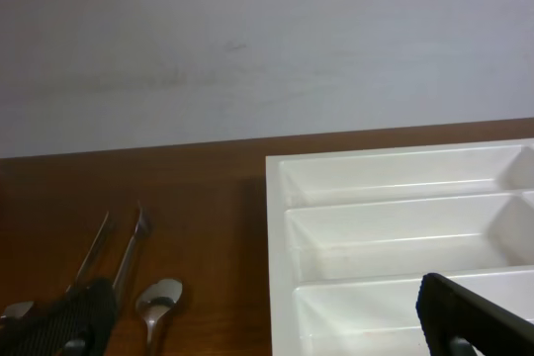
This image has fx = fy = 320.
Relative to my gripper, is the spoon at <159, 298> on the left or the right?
left
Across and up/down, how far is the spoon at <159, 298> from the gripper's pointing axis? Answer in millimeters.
104 mm left, then 164 mm down
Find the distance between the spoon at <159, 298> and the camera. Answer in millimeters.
305 mm
